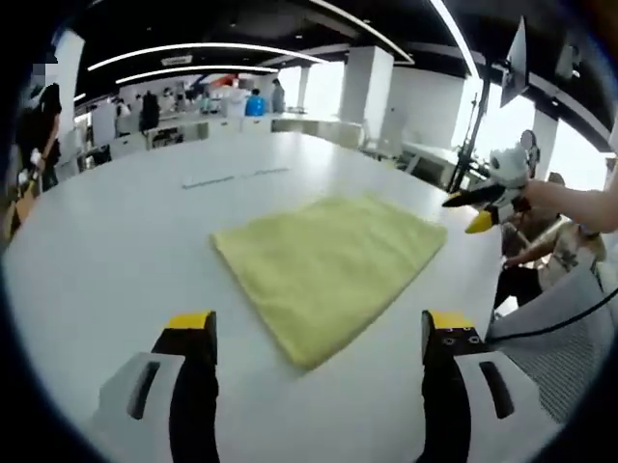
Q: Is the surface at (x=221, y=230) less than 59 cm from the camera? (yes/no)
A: Yes.
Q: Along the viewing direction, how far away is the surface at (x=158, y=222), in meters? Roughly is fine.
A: About 0.27 m.
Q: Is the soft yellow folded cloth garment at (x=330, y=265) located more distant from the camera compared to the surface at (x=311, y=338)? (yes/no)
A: Yes.
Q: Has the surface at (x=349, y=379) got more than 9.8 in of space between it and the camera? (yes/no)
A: No.
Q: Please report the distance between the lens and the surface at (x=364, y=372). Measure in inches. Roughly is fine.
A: About 6 in.
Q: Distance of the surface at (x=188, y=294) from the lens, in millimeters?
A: About 182 mm.
